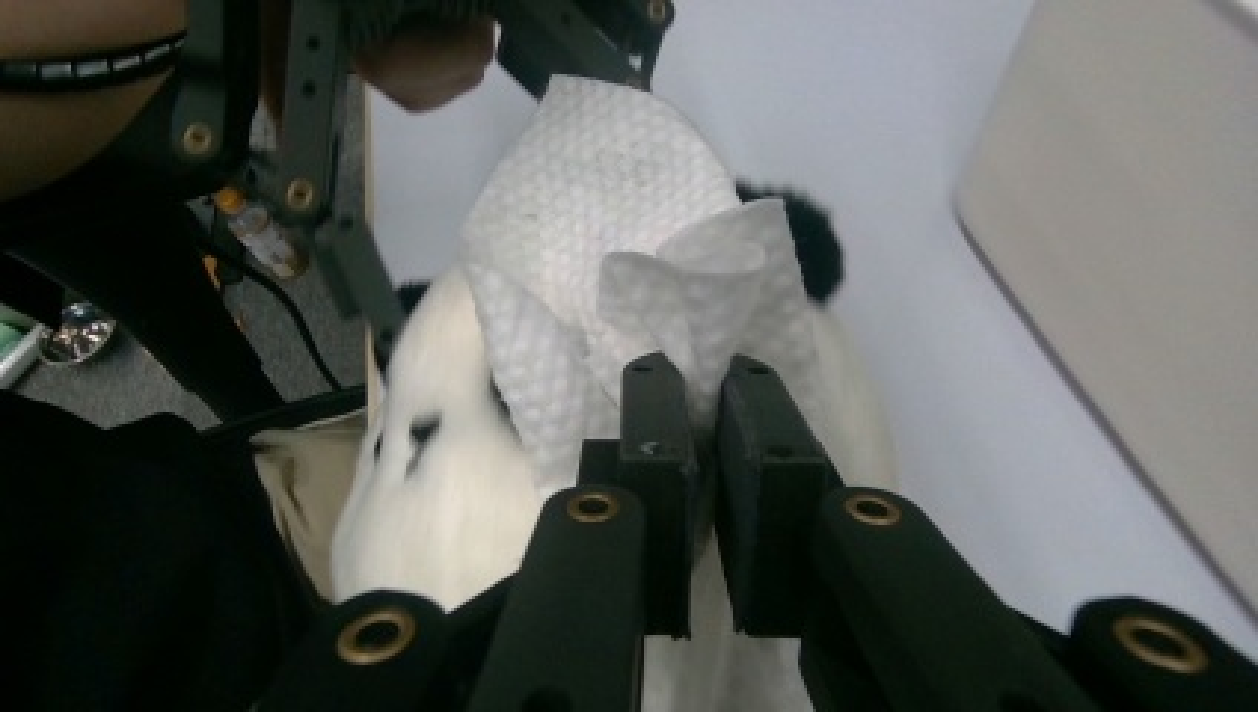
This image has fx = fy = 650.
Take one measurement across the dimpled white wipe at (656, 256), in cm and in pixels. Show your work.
Real span ≈ 6.0 cm
Edges: (477, 308), (785, 220)
Span in the image = sqrt((785 - 477)^2 + (308 - 220)^2) = 320 px
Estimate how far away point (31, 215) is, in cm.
33.0
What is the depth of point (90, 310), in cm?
116.0
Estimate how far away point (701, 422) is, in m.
0.100
